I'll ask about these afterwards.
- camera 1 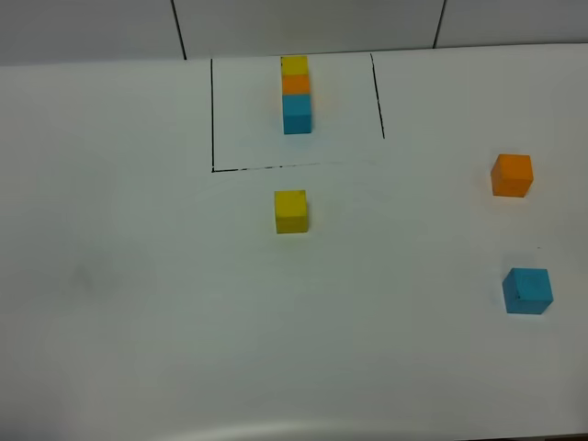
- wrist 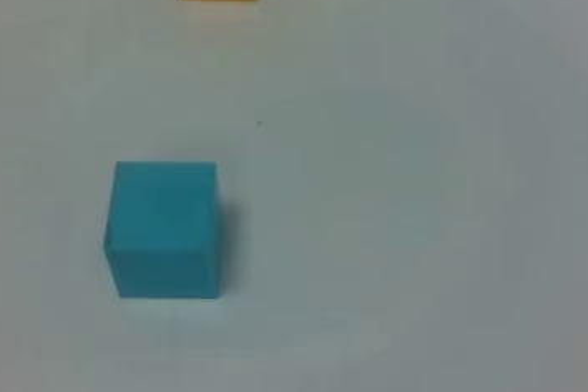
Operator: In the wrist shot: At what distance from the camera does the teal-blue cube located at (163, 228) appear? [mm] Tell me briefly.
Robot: 375 mm from the camera.
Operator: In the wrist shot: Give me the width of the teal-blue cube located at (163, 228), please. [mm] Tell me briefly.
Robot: About 42 mm, judging by the image.
